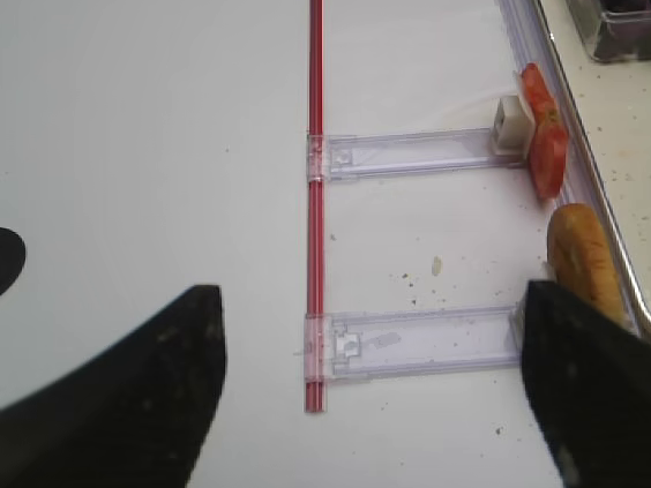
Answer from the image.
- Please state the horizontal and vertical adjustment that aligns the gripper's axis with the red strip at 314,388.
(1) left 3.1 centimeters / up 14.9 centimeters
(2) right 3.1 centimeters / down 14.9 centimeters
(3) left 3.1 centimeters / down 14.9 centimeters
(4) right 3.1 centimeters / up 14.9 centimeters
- 3
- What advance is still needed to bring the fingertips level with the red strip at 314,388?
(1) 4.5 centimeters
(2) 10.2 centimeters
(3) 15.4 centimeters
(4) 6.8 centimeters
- 3
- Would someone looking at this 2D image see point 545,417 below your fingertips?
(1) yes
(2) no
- 1
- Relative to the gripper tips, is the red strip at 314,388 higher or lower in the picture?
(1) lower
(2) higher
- 1
